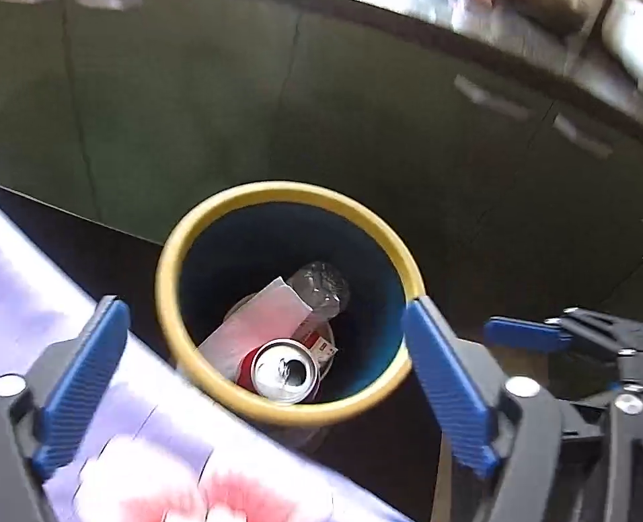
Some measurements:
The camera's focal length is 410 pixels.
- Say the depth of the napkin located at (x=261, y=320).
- about 0.389 metres
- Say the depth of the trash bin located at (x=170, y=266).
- about 0.317 metres
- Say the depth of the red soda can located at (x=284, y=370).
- about 0.328 metres
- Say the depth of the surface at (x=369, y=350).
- about 0.418 metres
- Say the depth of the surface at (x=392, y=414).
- about 0.935 metres
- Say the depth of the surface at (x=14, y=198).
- about 0.942 metres
